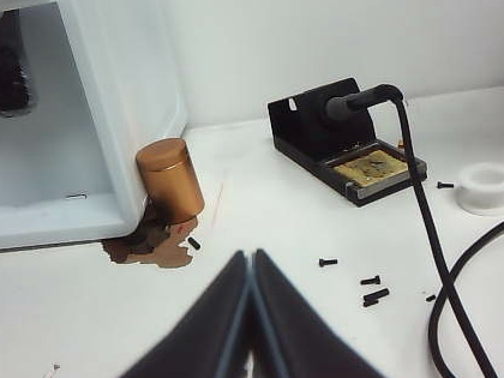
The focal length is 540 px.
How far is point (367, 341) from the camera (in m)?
0.338
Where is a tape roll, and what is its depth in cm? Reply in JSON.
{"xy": [487, 183], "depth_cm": 45.1}
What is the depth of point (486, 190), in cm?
43.9
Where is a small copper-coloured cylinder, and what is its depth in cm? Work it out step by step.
Pixel: (165, 163)
Edges: (157, 141), (184, 221)
Size in the image = sqrt((184 - 157)^2 + (221 - 141)^2) = 84 px
Real size: about 7.8 cm
Depth = focal length * real size / size in the image = 540 * 7.8 / 84 = 50.1 cm
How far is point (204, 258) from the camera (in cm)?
43.7
